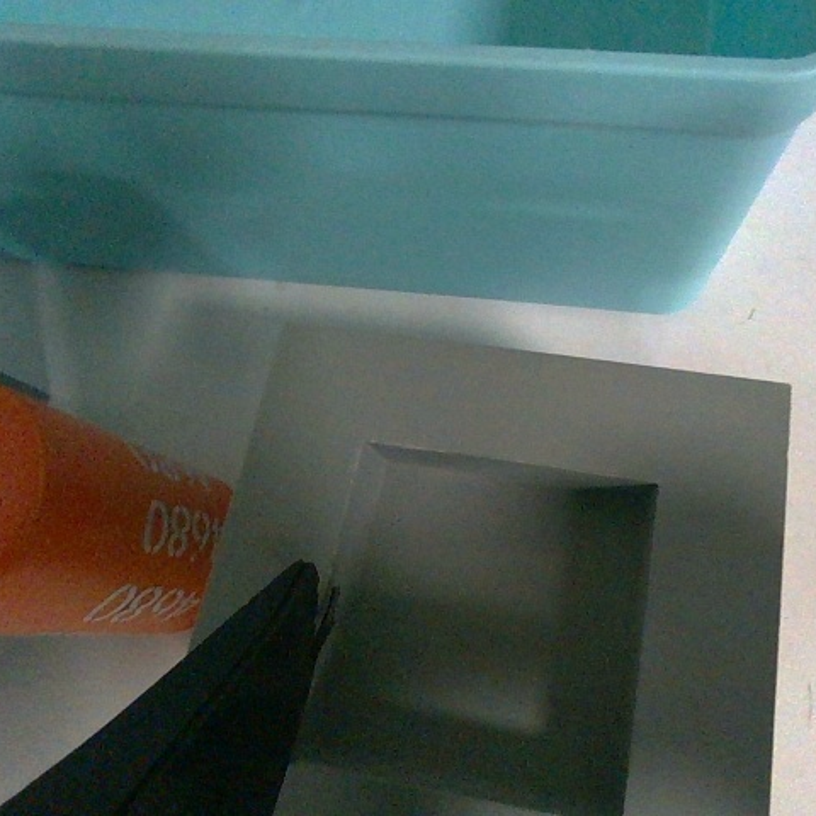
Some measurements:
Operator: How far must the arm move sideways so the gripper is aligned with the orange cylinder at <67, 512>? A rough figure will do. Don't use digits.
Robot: Left nine centimetres
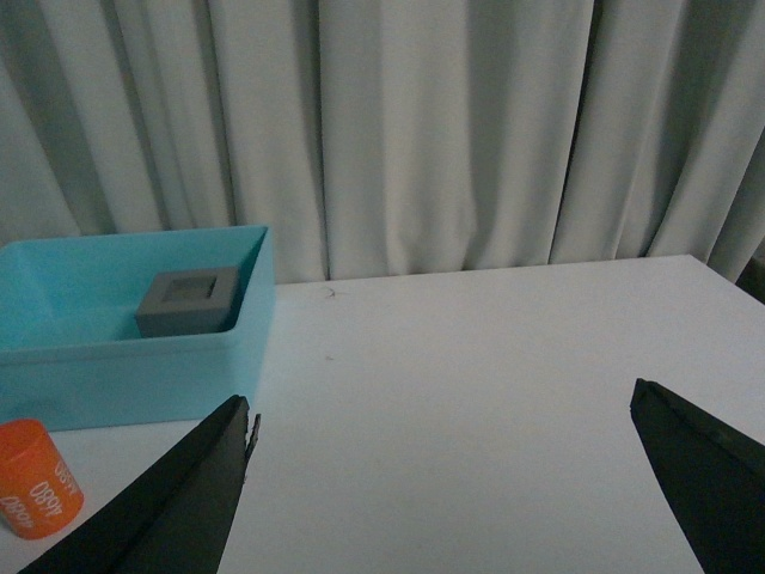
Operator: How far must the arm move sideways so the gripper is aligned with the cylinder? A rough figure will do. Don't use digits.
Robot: Left twenty-six centimetres
